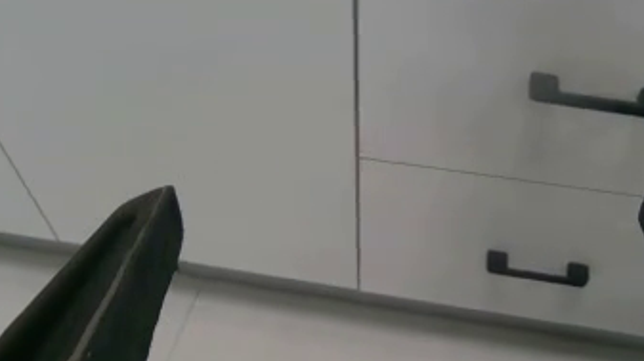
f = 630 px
Compute the depth of the surface at (274, 230) in camera coordinates. No need to be exact. Don't use digits. Answer: six hundred fifty-three millimetres
Judging from the image, how far is the surface at (583, 321) from the surface at (42, 142)? No need to be exact. Don't use digits. Answer: five hundred ninety-seven millimetres
Where along the depth axis is the surface at (583, 321), counting from the camera? No need to be exact. Don't use digits. Answer: six hundred fifty-nine millimetres
In this image, which is closer: the surface at (482, 254) or the surface at (490, 344)? Answer: the surface at (482, 254)
I want the one farther from the camera, the surface at (478, 342) or the surface at (42, 142). Answer: the surface at (478, 342)
Distance of the surface at (482, 254) relative to the surface at (274, 230)? No need to be exact. Don't use digits. Answer: two hundred sixteen millimetres
the depth at the surface at (285, 111)? No need to be exact. Don't use digits. Answer: five hundred thirty-eight millimetres
Between the surface at (490, 344) and the surface at (478, 342), how far is it? No need to be exact. Don't use digits. Answer: fifteen millimetres
